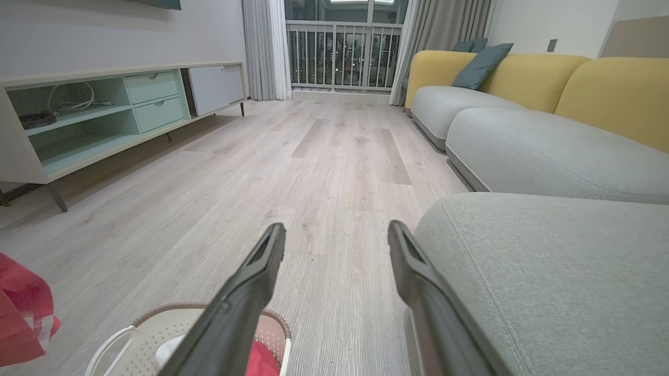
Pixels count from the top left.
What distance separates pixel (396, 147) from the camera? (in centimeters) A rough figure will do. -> Depth: 201 centimeters.
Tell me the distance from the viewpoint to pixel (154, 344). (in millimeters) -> Around 498 millimeters.
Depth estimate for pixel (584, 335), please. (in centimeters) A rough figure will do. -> Somewhere near 24 centimeters.
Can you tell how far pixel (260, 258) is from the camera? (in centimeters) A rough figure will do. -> Approximately 10 centimeters.
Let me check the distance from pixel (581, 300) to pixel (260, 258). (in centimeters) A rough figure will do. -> Around 35 centimeters.
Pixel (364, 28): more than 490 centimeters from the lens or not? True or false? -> false
